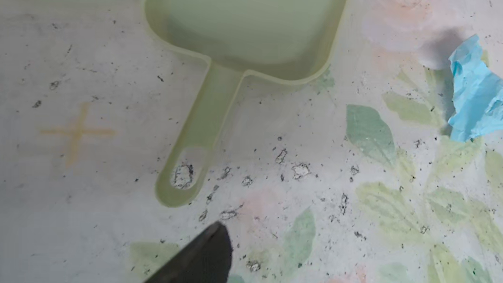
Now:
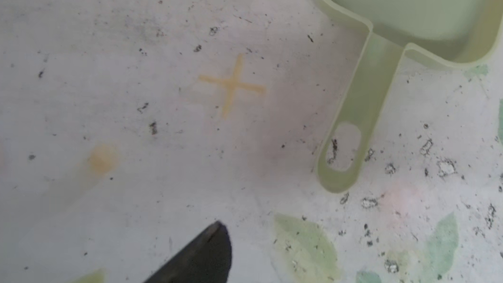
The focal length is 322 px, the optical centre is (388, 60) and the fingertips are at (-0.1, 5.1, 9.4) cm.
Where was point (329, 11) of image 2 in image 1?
[173, 52]
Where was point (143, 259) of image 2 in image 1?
out of view
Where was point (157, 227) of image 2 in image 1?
out of view
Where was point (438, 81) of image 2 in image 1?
[289, 99]
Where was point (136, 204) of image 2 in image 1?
out of view
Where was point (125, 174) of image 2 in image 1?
out of view
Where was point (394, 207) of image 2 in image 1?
[253, 213]
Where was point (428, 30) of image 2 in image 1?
[272, 56]
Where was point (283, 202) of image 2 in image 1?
[139, 231]
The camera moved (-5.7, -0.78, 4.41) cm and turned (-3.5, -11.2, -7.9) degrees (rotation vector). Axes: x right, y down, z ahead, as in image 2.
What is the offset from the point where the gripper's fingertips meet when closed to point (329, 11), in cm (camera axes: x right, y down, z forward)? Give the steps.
Match in image 1: (173, 52)
Lens distortion: small
Without the rotation = (173, 52) rotated by (3.5, 11.2, 7.9) degrees = (257, 11)
Parallax in x = 257 − 329 = -72 px
Pixels from centre = 257 − 388 = -131 px
Depth = (focal length × move right − pixels from centre × move ahead) ÷ parallax = (322 × (-5.7) − (-131) × 4.41) ÷ (-72) = (-1835.4 − (-577.71)) ÷ (-72) = -1257.69 ÷ (-72) = 17.5 cm
Right of the camera ≈ -3.2 cm
Down from the camera ≈ -2.5 cm
From the fingertips = (right, down, depth) − fingertips = (-3.2, -2.5, 17.5) − (-0.1, 5.1, 9.4) = (-3.1, -7.6, 8.1) cm
If I closed now, would that point be between the fingertips? no
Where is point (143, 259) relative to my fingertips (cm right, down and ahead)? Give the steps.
Match in image 1: out of view, so can't triangulate
Depth by eye ≈ 14.6 cm
Right of the camera ≈ -11.1 cm
Down from the camera ≈ 8.5 cm
From the fingertips = (right, down, depth) − fingertips = (-11.1, 8.5, 14.6) − (-0.1, 5.1, 9.4) = (-11.0, 3.4, 5.2) cm
If I closed now, would that point be between the fingertips? no
